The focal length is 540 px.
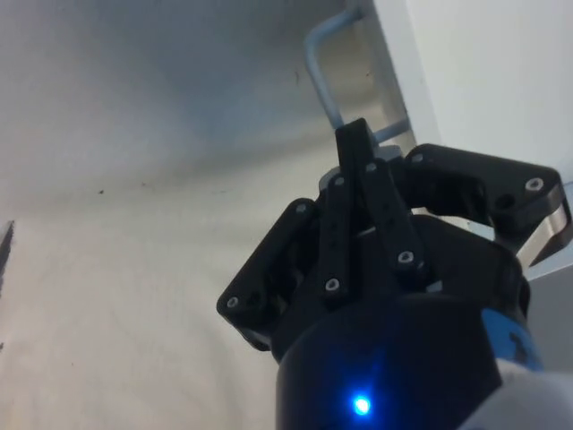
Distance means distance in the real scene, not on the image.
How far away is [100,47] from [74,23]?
0.074ft

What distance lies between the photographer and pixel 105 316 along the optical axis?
50.5 centimetres

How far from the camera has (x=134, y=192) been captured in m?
0.459

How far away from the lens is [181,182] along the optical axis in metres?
0.475

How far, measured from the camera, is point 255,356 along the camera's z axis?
0.625 meters

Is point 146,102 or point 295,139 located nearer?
point 146,102

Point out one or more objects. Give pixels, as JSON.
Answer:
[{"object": "metal handle", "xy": [316, 71]}]

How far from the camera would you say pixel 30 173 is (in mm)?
413

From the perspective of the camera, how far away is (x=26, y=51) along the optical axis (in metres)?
0.373

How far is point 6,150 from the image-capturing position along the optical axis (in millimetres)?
397

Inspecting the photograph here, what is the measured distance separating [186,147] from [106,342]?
206mm

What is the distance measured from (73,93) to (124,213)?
109mm

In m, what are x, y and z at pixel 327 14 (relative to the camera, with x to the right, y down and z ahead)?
(0.033, -0.178, 0.465)

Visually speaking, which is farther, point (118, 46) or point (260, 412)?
point (260, 412)

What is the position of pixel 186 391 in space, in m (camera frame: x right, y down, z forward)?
(-0.112, 0.183, 0.601)

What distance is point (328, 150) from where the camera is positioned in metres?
0.533

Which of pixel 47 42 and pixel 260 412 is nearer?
pixel 47 42

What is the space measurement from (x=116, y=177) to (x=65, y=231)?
60mm
